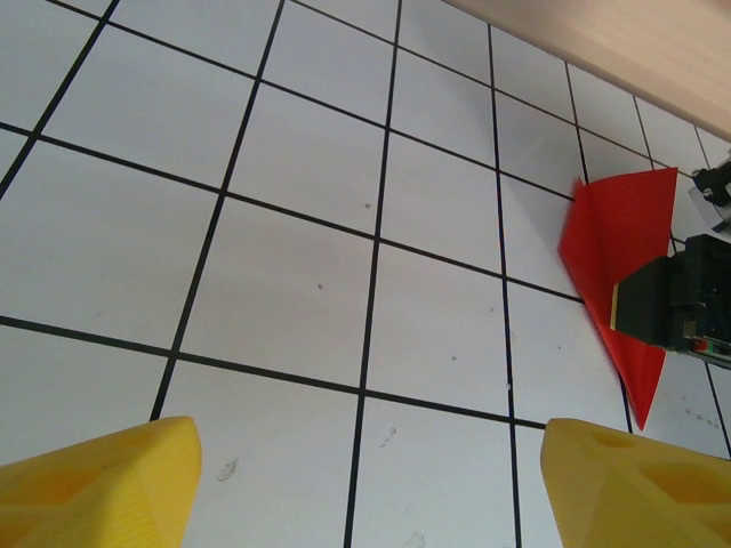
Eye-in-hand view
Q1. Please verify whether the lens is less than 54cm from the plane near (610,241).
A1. yes

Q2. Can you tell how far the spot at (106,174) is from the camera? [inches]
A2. Around 9.6in.

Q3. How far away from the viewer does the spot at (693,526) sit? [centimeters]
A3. It's roughly 5.6cm from the lens.

